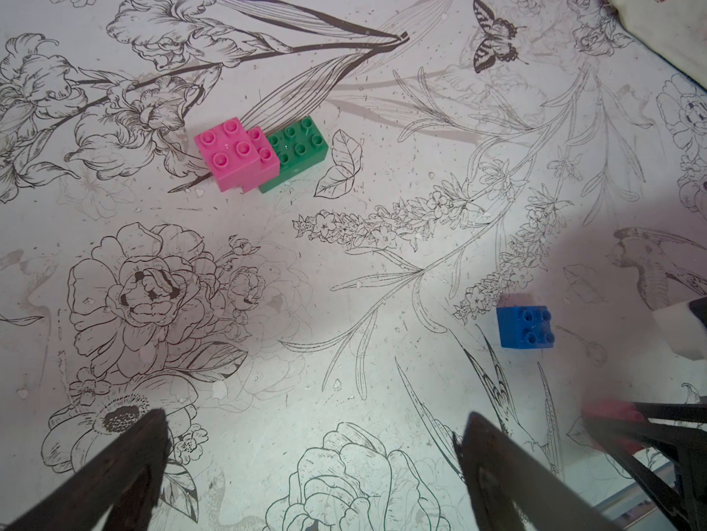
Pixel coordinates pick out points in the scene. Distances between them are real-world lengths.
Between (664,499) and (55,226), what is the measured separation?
1.529 feet

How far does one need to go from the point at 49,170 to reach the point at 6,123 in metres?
0.050

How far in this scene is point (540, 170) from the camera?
0.320 metres

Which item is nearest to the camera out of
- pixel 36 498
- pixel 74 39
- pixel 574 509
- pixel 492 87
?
pixel 574 509

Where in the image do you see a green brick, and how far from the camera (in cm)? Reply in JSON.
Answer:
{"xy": [302, 145], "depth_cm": 23.2}

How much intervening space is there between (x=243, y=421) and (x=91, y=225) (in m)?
0.177

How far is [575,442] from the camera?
0.276 m

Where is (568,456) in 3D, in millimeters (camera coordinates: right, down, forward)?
(173, 146, 272)

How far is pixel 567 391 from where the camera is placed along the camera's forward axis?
0.927ft

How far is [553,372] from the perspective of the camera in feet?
0.926

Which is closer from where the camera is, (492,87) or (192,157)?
(192,157)

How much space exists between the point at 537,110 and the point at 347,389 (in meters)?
0.324

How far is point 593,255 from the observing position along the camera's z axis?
317 mm

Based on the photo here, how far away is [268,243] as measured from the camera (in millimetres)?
234

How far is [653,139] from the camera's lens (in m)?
0.367

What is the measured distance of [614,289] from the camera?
31.6 cm

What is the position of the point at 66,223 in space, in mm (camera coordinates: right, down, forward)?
(-215, -30, 195)

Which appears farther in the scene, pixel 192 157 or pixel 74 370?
pixel 192 157
